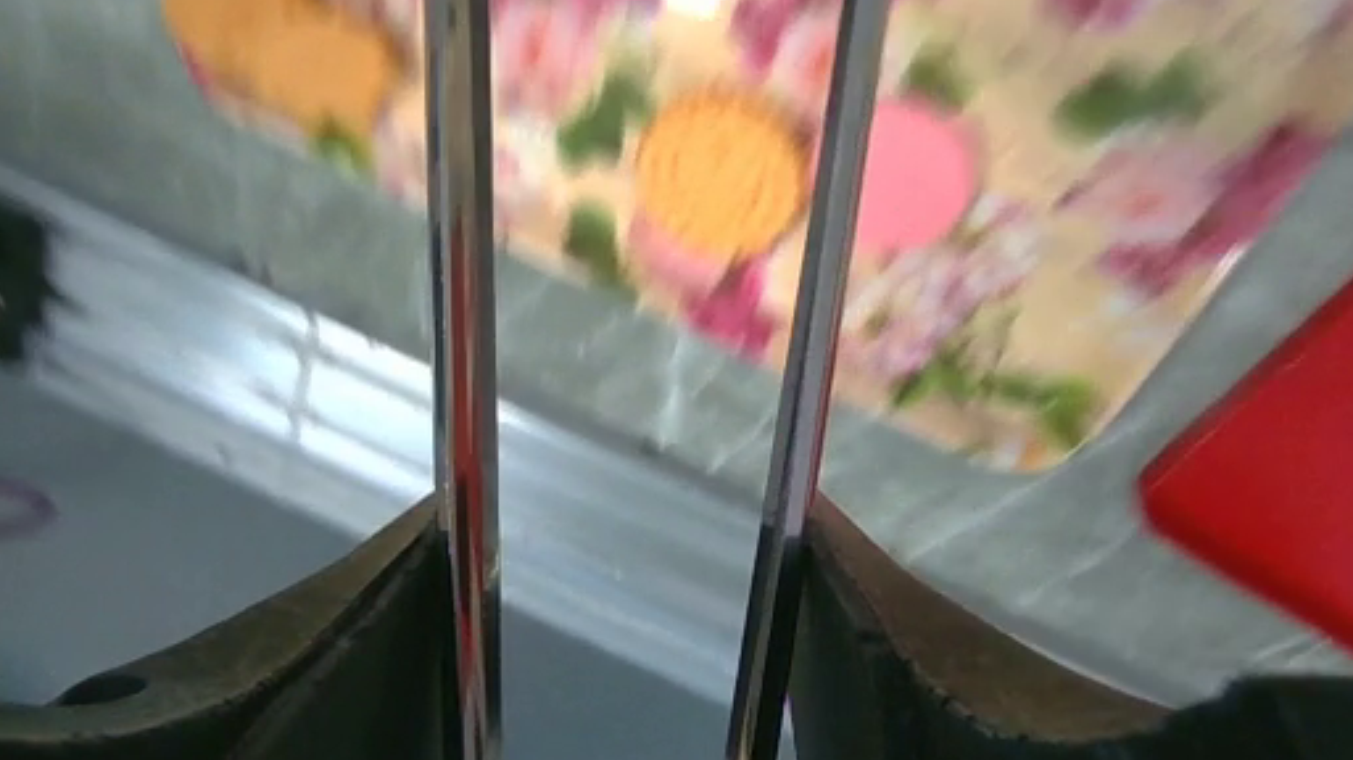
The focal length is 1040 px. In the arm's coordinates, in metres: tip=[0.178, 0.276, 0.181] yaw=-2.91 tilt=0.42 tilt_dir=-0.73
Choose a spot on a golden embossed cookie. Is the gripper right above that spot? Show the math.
Golden embossed cookie: at (718, 162)
Spot straight below the gripper: (796, 160)
Error right in the picture ~ -0.021 m
Error up in the picture ~ -0.002 m
Picture right, in the arm's axes = (cos(yaw), sin(yaw)) = (cos(-2.91), sin(-2.91)) = (-0.973, -0.230)
Picture up, in the arm's axes = (-sin(yaw), cos(yaw)) = (0.230, -0.973)
Move = error right * picture right + error up * picture up = -0.021 * (-0.973, -0.230) + (-0.002) * (0.230, -0.973) = (0.020, 0.007) m
New position = tip + move = (0.178, 0.276) + (0.020, 0.007) = (0.198, 0.283) m
Distance to move = sqrt(0.020**2 + 0.007**2) = 0.021 m
Lined up (within 0.02 m)? 0.021 >= 0.02, so no
